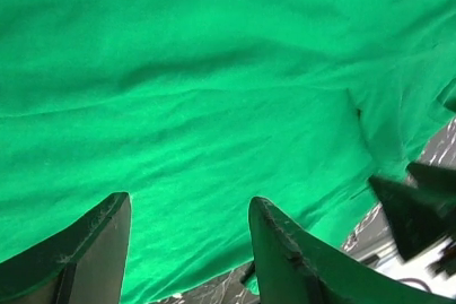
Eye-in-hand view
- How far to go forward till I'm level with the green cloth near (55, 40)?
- 6.3 cm forward.
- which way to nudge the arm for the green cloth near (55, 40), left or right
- From what I can see, left.
